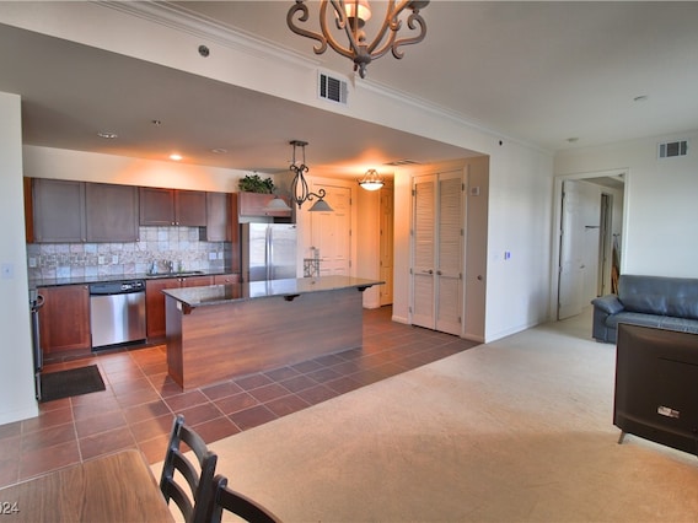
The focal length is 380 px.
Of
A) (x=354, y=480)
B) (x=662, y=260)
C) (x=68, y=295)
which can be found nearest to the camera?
(x=354, y=480)

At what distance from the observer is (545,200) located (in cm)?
613

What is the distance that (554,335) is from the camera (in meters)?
5.57

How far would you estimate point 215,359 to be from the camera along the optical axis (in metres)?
3.71

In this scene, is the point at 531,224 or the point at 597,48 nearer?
the point at 597,48

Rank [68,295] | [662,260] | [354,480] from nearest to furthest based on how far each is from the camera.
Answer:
1. [354,480]
2. [68,295]
3. [662,260]

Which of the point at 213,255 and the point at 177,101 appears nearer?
the point at 177,101

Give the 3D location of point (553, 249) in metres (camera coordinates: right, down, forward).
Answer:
(3.36, -0.19, 6.33)

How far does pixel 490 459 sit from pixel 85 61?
3.58 m

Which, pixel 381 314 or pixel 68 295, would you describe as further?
pixel 381 314

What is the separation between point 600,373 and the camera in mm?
4087

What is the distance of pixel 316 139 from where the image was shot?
13.4ft

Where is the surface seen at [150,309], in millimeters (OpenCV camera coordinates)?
(-2620, 640, 4989)

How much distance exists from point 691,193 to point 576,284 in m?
2.38

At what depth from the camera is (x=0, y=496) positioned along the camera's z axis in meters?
1.07

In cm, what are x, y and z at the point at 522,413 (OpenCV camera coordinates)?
(143, 125, 317)

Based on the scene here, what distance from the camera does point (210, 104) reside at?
304 centimetres

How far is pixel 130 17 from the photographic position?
2.21m

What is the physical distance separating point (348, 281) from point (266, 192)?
7.73 ft

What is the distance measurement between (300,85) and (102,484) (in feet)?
9.05

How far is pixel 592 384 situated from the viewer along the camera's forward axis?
3788mm

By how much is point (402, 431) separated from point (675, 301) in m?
4.27

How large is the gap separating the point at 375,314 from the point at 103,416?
15.1 ft
